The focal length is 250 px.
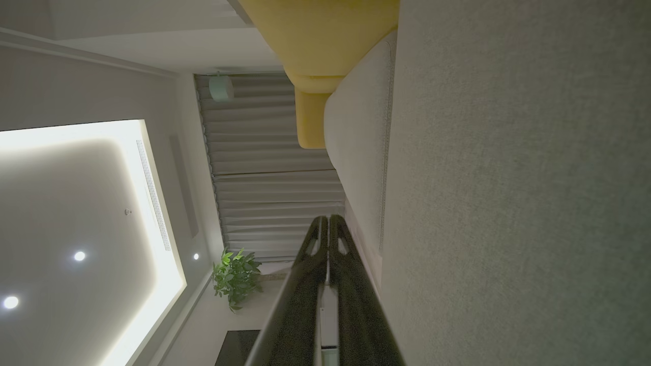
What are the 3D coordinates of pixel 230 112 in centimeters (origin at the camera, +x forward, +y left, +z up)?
(350.6, 133.9, 127.4)

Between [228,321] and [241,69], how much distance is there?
10.390 feet

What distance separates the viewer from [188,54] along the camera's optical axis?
216.3cm

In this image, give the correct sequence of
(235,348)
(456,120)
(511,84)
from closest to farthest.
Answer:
(511,84) → (456,120) → (235,348)

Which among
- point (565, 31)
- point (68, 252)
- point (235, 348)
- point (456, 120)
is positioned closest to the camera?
point (565, 31)

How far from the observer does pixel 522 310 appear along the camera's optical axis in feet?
0.46

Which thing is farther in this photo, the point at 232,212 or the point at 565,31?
the point at 232,212

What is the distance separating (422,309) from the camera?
10.15 inches

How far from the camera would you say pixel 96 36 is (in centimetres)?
150.7

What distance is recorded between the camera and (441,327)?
0.729ft

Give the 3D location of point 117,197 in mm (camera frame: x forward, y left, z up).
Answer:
(2265, 1922, 48)

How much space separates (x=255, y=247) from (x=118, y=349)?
223.1cm

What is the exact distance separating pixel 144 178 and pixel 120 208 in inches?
17.77

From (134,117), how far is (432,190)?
3292 mm

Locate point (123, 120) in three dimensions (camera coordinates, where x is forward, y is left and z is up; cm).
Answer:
(235.3, 194.5, 79.4)

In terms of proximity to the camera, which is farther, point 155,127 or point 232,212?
point 232,212

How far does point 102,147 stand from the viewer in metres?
2.10

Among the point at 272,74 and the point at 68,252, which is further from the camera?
the point at 272,74

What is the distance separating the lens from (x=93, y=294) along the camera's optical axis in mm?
1979

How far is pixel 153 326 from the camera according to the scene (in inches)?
105.74

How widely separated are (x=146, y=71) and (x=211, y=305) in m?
2.96

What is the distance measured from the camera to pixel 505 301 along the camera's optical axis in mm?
151

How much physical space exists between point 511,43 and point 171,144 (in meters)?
3.82
